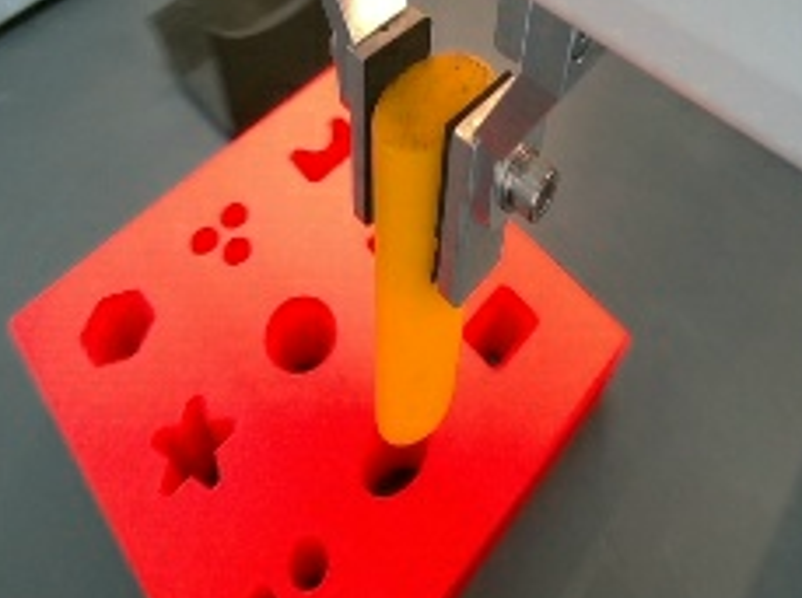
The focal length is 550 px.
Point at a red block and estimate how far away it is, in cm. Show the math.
Position in the image: (208, 368)
Endpoints: (115, 236), (462, 582)
Size in the image = sqrt((462 - 115)^2 + (582 - 236)^2) = 490 px
Real size ≈ 23.0 cm
Distance from the camera = focal length * real size / size in the image = 550 * 23.0 / 490 = 25.8 cm
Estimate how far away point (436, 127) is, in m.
0.12
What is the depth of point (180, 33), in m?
0.42
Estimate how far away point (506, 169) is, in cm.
10.9
